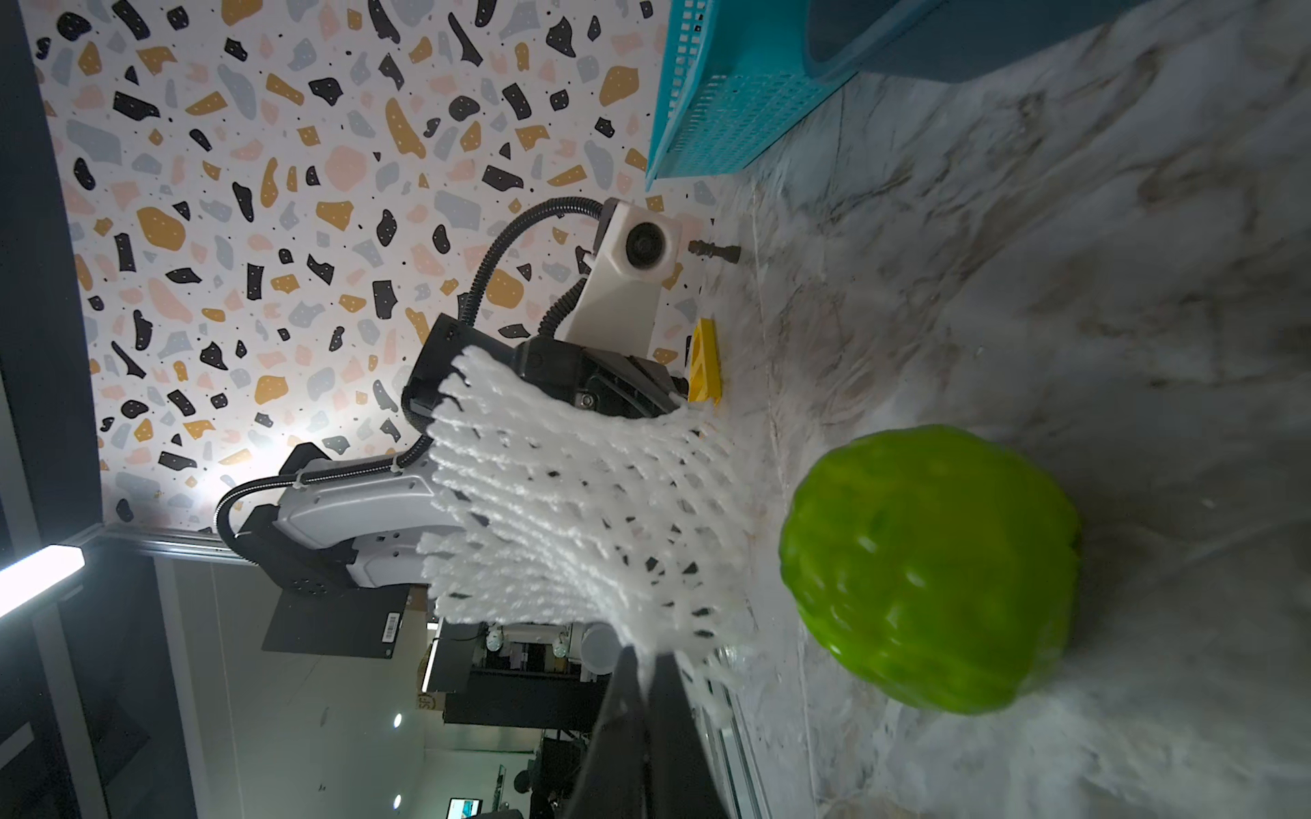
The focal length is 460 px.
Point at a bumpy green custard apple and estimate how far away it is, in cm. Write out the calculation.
Location: (931, 533)
Opposite edges: (879, 686), (985, 441)
Span in pixels = sqrt((985 - 879)^2 + (686 - 441)^2) = 267 px
Physical span: about 6.6 cm
Depth = focal length * physical span / span in pixels = 460 * 6.6 / 267 = 11.4 cm
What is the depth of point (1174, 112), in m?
0.116
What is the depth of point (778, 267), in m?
0.372
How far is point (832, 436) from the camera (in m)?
0.256
